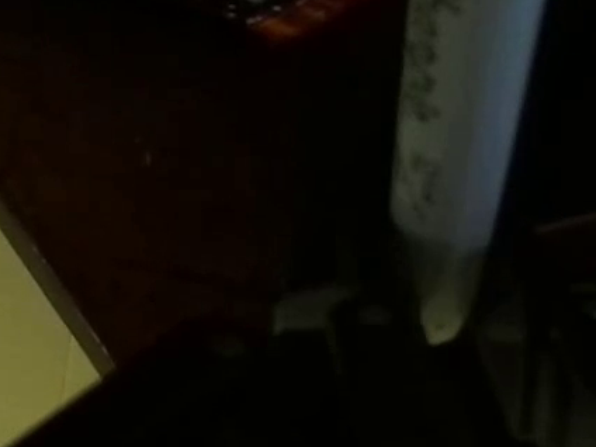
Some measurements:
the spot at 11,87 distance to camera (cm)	43.2
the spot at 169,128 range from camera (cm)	46.1
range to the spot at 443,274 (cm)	14.7
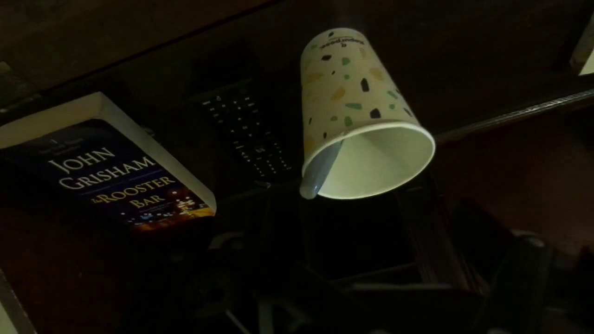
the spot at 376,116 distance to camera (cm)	20.0
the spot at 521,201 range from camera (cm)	37.0
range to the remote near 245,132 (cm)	31.3
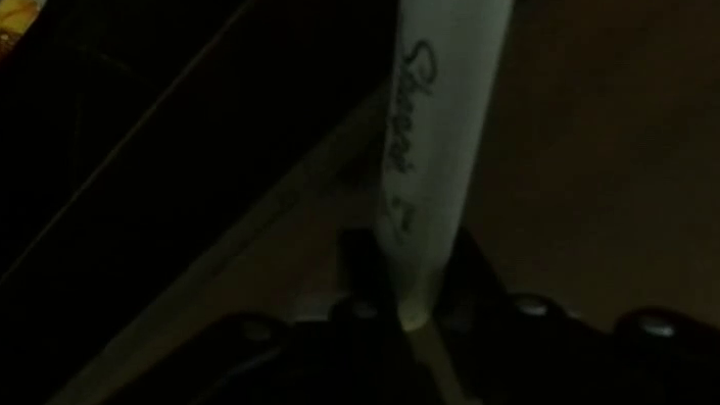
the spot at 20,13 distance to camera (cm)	35.5
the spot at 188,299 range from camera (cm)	19.2
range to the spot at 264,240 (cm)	18.1
